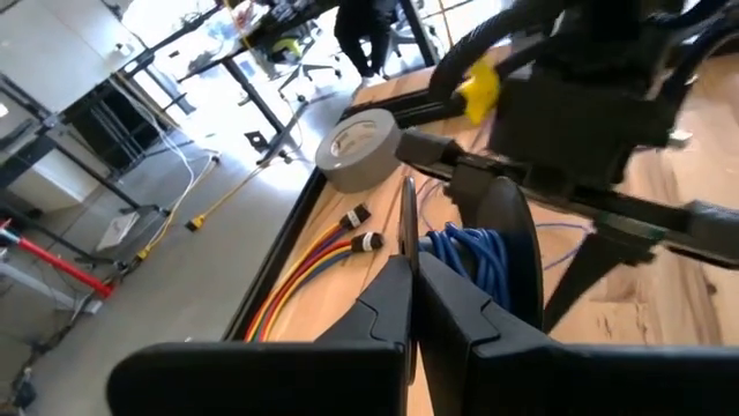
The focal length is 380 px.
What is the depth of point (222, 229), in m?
2.451
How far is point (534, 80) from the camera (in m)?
0.154
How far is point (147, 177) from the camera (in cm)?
396.6
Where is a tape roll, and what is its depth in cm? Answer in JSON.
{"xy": [358, 162], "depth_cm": 52.1}
